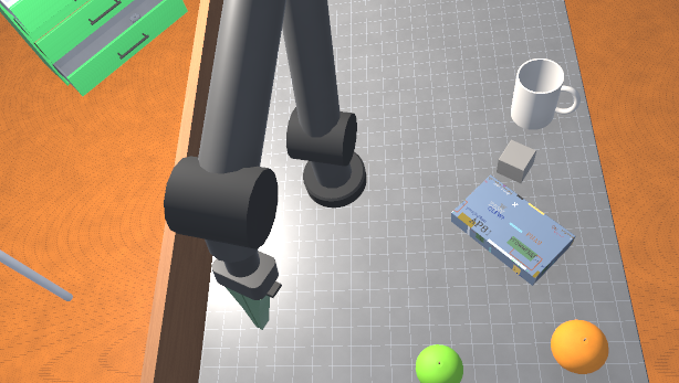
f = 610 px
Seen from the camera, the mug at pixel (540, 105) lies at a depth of 109.9 centimetres.
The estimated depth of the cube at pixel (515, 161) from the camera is 108.7 centimetres.
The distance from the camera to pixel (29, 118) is 245.8 centimetres.
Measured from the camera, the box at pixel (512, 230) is 103.9 centimetres away.
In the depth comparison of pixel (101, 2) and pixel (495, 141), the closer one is pixel (495, 141).
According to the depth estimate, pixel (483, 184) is 108.6 centimetres from the camera.
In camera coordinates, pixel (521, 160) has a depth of 108.6 centimetres.
